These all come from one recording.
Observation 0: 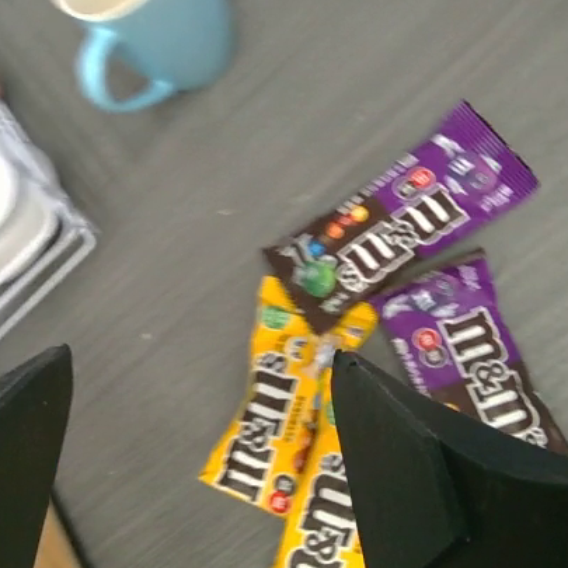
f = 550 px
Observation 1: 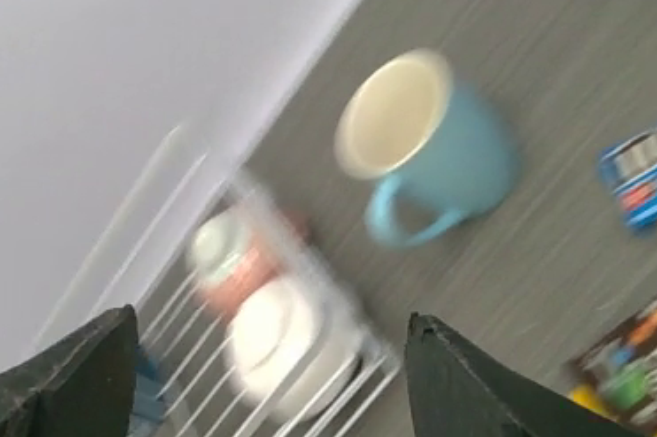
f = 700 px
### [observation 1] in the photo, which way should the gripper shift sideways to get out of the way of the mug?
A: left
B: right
A

